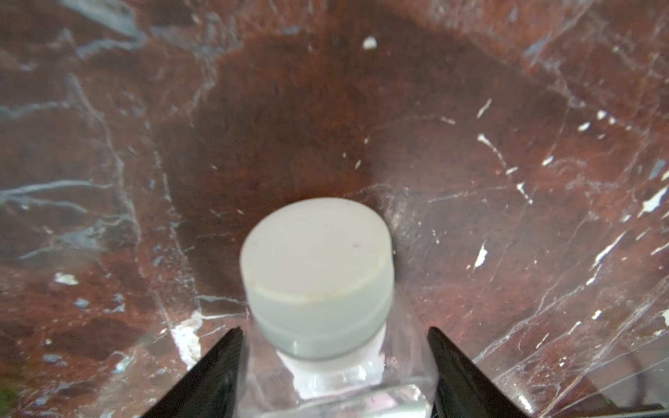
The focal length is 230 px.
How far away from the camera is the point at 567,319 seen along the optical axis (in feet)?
0.49

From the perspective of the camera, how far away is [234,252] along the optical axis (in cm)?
8.9

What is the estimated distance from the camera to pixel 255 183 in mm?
77

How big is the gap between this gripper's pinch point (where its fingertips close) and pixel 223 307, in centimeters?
4.8

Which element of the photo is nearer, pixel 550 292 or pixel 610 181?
pixel 610 181

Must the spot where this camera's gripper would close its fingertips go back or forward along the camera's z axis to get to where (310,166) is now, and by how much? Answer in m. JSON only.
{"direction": "back", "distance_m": 0.017}

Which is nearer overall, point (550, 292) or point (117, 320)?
point (117, 320)

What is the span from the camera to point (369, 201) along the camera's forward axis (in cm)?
8.7

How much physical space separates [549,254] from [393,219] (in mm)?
89

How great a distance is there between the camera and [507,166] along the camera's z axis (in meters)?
0.09

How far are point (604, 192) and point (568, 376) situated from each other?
181 mm

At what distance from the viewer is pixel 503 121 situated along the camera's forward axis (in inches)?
3.13

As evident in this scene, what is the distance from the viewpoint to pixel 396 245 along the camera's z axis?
0.10 m

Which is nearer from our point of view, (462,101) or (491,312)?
(462,101)

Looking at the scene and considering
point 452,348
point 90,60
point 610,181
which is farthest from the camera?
point 610,181

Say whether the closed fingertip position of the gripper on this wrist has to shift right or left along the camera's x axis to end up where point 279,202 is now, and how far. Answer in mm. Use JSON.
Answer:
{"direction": "left", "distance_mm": 18}

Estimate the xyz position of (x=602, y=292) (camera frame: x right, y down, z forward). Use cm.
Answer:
(16.1, 4.7, 14.0)

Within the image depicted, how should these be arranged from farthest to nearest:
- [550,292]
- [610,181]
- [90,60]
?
[550,292] → [610,181] → [90,60]

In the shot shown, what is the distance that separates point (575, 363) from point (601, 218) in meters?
0.15

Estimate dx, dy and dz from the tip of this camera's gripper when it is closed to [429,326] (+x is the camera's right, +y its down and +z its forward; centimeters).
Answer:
(5.4, 1.0, 3.6)

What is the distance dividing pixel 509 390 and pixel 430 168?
21.4 centimetres

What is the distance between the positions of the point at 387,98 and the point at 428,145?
0.84 inches

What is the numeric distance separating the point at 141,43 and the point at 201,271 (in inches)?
2.73

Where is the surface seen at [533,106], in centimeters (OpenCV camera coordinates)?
(6.7, -3.2, 7.8)

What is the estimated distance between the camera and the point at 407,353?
7.9 centimetres

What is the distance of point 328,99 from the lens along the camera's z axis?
6.8cm

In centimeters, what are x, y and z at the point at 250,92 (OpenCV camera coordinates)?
(-2.3, -3.0, 6.5)
